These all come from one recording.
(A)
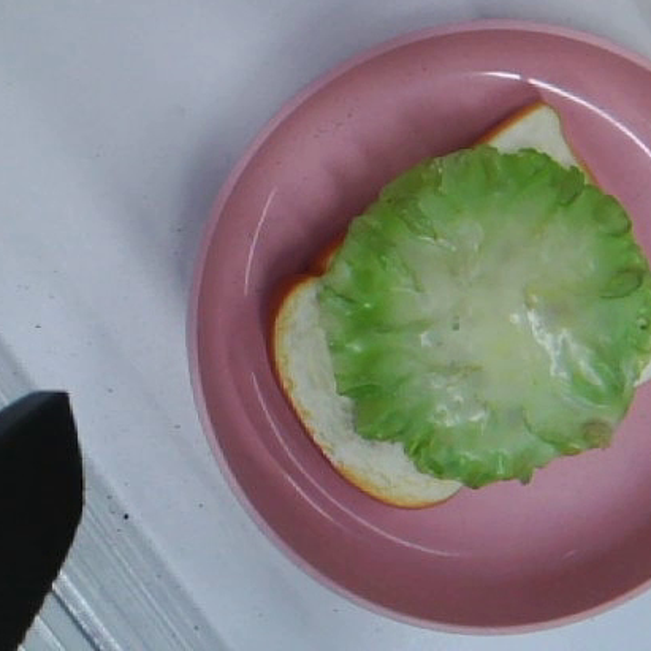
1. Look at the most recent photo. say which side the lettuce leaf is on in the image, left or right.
Right.
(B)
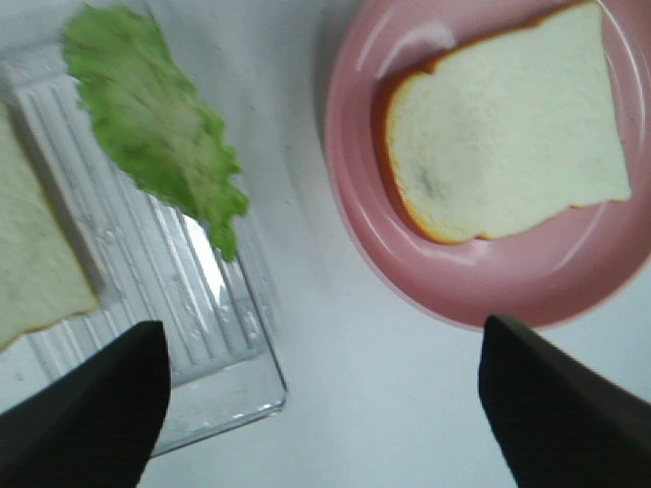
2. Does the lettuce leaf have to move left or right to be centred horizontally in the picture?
Right.
